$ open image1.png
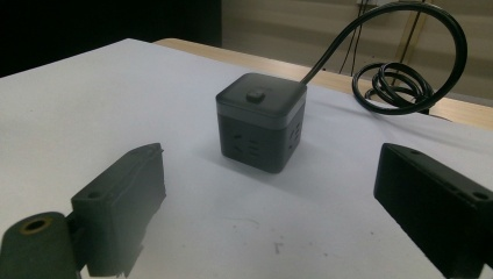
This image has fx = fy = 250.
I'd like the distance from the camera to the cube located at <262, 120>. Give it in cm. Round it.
18 centimetres.

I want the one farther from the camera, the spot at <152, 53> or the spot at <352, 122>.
The spot at <152, 53>.

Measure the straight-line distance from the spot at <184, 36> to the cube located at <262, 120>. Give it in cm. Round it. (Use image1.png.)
98 centimetres.

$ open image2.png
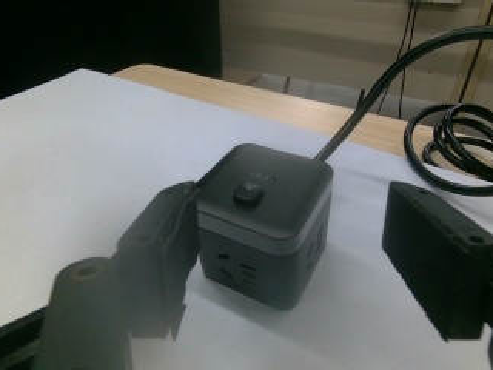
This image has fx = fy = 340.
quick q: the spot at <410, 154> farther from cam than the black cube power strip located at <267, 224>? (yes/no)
Yes.

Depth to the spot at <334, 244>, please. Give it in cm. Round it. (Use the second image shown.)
20 centimetres.

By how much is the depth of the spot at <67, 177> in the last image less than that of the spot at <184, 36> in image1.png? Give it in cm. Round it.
75 centimetres.

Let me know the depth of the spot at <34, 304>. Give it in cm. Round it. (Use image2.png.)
19 centimetres.

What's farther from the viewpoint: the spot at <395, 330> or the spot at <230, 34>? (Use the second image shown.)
The spot at <230, 34>.

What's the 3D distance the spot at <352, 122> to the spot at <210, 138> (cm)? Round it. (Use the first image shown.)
15 centimetres.

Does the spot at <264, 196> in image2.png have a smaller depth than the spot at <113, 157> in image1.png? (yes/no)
Yes.

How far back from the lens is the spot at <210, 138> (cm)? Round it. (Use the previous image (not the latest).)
25 centimetres.

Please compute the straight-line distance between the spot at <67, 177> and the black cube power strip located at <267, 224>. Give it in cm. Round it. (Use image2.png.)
21 centimetres.

